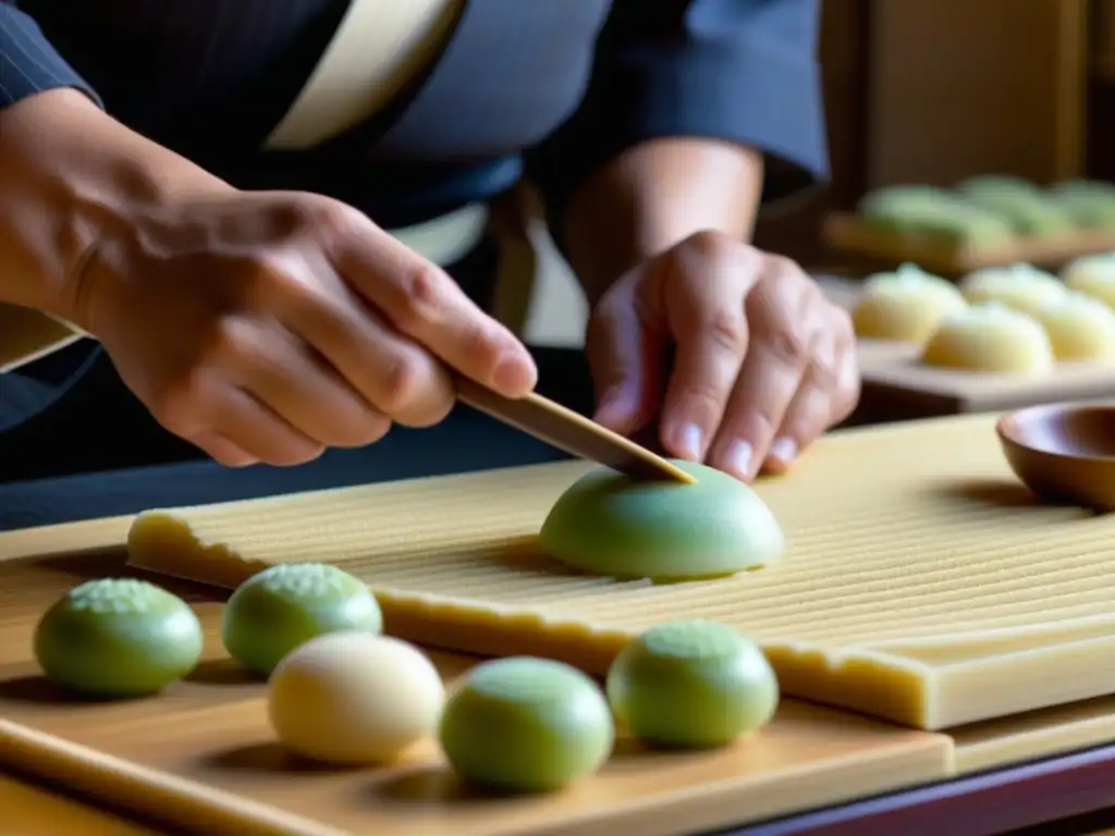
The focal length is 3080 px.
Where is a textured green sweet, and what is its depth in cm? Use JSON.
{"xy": [660, 527], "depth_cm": 93.6}
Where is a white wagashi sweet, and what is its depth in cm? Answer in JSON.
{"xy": [990, 341], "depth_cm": 144.4}
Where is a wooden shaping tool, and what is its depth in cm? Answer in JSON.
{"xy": [570, 431], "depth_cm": 94.5}
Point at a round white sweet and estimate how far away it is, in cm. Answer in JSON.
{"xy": [355, 699], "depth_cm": 78.1}
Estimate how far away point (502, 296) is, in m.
1.490
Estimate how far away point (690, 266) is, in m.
1.145
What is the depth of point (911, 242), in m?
1.980
